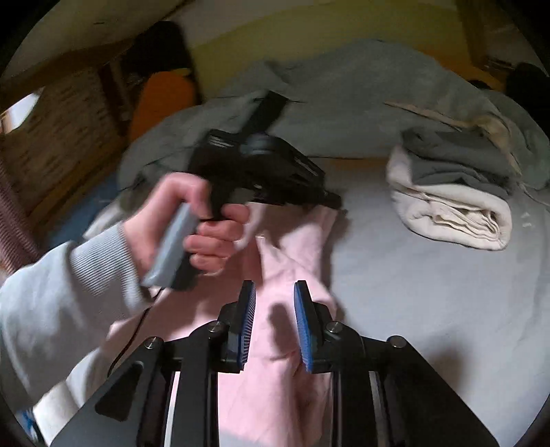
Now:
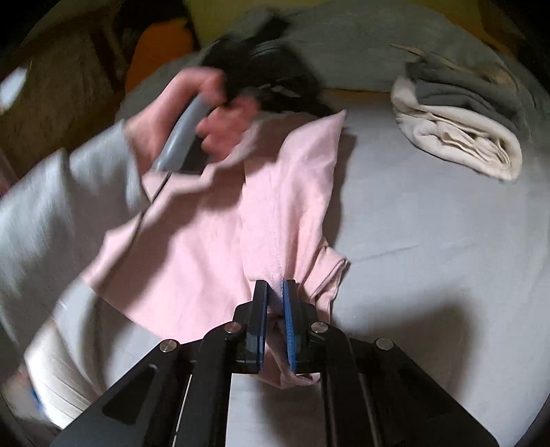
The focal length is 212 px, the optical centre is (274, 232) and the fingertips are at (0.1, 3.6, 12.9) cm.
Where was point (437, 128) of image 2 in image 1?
[430, 209]
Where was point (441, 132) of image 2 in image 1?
[433, 213]
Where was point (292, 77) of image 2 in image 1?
[285, 176]
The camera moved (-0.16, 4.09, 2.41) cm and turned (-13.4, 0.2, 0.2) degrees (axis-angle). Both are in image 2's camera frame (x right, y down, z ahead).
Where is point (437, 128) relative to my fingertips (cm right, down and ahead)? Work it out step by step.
In image 1: (430, 209)
Lens distortion: too large to triangulate
Estimated depth ~ 15.9 cm
Right of the camera ~ 17.9 cm
Down from the camera ~ -11.4 cm
Offset = (right, down, depth) - fingertips = (17.9, -11.4, 15.9) - (0.1, 3.6, 12.9) = (17.8, -15.0, 3.0) cm
Between the fingers? no
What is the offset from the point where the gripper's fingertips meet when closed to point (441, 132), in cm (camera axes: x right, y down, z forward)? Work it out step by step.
In image 1: (433, 213)
Lens distortion: too large to triangulate
Estimated depth ~ 15.7 cm
Right of the camera ~ 18.2 cm
Down from the camera ~ -11.0 cm
Offset = (right, down, depth) - fingertips = (18.2, -11.0, 15.7) - (0.1, 3.6, 12.9) = (18.1, -14.6, 2.8) cm
Between the fingers? no
